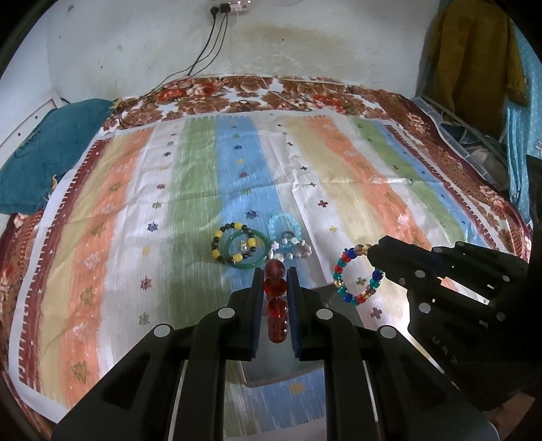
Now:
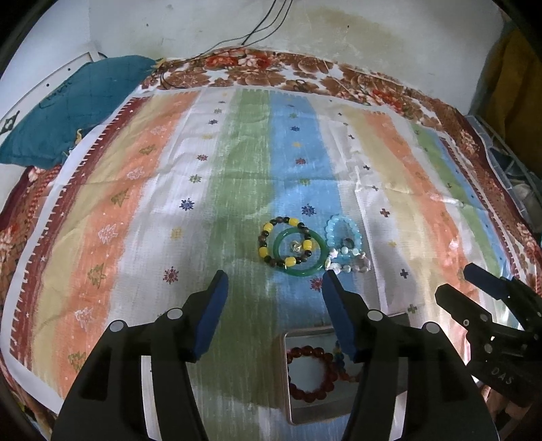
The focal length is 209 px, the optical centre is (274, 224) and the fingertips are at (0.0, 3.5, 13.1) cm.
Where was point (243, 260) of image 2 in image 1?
[201, 262]
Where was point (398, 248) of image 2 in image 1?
[339, 231]
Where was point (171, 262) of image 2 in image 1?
[145, 273]
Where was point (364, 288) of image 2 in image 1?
[308, 270]
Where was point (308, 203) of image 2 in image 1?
[251, 209]
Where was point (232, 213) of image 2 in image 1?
[188, 228]
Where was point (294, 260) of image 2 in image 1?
[241, 256]
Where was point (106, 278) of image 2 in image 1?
[95, 296]
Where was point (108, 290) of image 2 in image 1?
[99, 305]
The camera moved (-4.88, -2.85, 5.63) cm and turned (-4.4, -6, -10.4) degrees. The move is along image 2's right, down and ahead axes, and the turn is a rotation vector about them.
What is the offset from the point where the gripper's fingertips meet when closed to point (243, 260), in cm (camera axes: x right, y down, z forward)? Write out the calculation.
Match in image 1: (201, 262)
Lens distortion: too large to triangulate
Estimated depth ≈ 26.2 cm
Right of the camera = (x − centre x) × depth / focal length = (243 − 274) × 26.2 / 209 = -3.9 cm
Down from the camera = (y − centre y) × depth / focal length = (260 − 224) × 26.2 / 209 = 4.5 cm
Offset = (right, down, depth) − fingertips = (-3.9, 4.5, 26.2) − (0.0, 3.5, 13.1) = (-3.9, 1.0, 13.1) cm
Would the fingertips close on that exact spot? no
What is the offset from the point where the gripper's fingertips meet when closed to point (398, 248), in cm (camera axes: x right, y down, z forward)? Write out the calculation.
Match in image 1: (339, 231)
Lens distortion: too large to triangulate
Estimated depth ≈ 29.7 cm
Right of the camera ≈ 20.2 cm
Down from the camera ≈ 3.9 cm
Offset = (right, down, depth) − fingertips = (20.2, 3.9, 29.7) − (0.0, 3.5, 13.1) = (20.2, 0.4, 16.6) cm
Would the fingertips close on that exact spot? no
